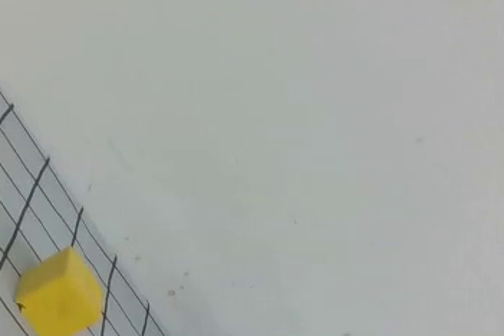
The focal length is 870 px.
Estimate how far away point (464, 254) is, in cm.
69.3
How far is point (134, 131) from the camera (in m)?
0.653
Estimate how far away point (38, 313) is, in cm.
47.2
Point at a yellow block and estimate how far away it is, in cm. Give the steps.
Position in the image: (59, 295)
Edge pixels: (25, 318), (94, 276)
Size in pixels = sqrt((94 - 25)**2 + (318 - 276)**2) = 81 px
True size ~ 4.4 cm
Distance = focal length * true size / size in pixels = 870 * 4.4 / 81 = 47.3 cm
